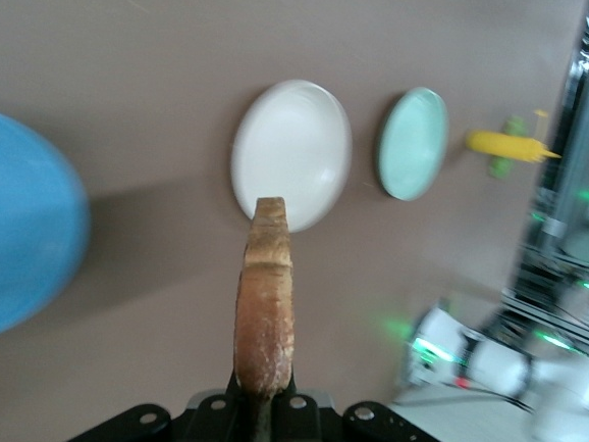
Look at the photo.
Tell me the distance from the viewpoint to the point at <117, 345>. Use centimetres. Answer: 44.9 centimetres
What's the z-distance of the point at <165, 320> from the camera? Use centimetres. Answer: 48.5 centimetres
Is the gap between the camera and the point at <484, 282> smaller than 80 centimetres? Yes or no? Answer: no
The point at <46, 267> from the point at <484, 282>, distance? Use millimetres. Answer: 1345 millimetres
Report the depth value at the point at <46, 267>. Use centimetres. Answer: 35.8 centimetres
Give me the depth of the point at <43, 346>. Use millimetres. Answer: 391 millimetres
